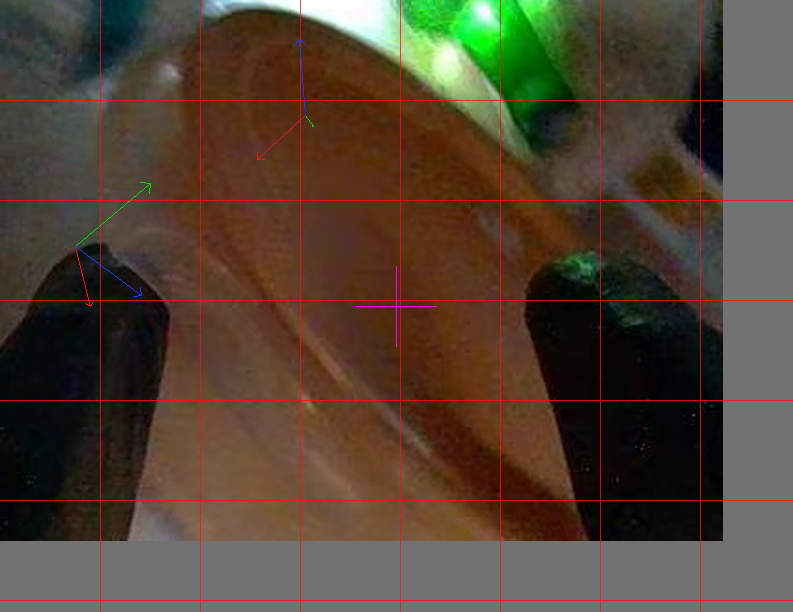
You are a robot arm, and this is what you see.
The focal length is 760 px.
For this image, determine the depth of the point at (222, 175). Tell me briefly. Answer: 0.101 meters.
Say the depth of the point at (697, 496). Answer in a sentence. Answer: That's 0.069 meters.
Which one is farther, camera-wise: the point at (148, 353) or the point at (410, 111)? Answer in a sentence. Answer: The point at (410, 111) sits farther back.
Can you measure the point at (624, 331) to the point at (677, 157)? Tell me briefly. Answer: Roughly 0.373 meters.
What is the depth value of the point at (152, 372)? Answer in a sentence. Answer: It's 0.088 meters away.
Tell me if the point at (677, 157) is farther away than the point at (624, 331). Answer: yep
